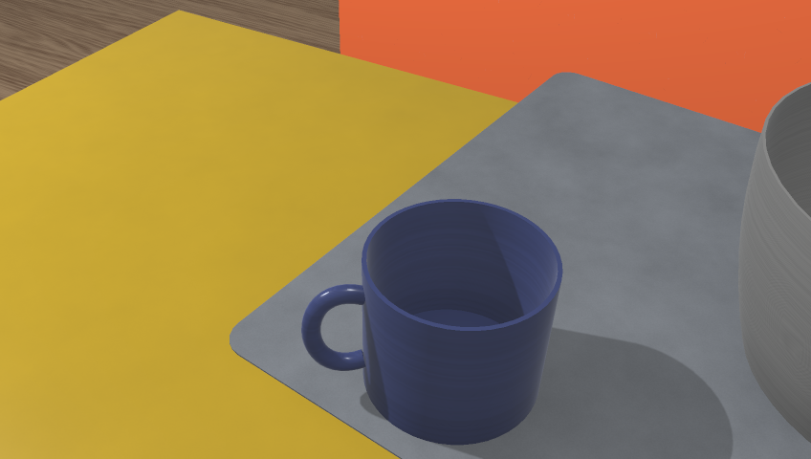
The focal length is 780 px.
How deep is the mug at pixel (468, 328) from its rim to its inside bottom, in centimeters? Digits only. 8.2
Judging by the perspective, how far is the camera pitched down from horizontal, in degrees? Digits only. 39
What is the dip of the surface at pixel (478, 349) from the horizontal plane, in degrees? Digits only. 90
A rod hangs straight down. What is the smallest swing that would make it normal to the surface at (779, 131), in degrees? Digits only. 85
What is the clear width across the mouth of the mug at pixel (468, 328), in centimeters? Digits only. 9.5
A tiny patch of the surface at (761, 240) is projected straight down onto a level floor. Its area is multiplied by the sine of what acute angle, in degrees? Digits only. 6
